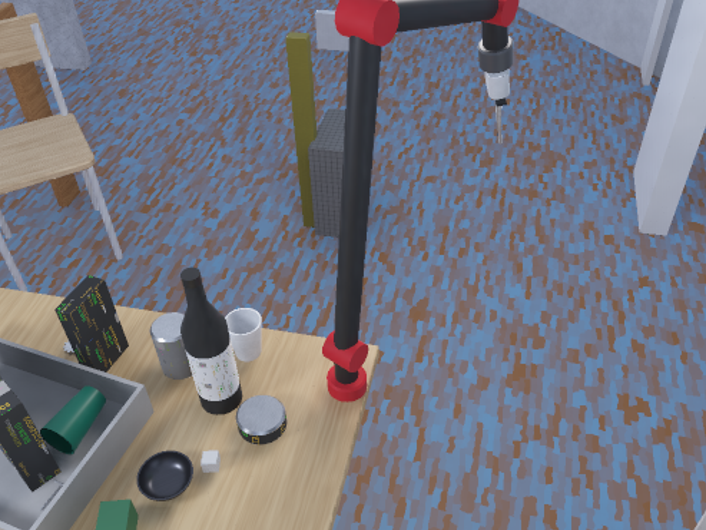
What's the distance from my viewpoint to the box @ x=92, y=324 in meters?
1.22 meters

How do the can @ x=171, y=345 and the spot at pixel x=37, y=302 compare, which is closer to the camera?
the can @ x=171, y=345

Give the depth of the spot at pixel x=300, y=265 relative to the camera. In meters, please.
2.70 meters

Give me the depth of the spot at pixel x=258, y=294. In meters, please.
2.58 meters

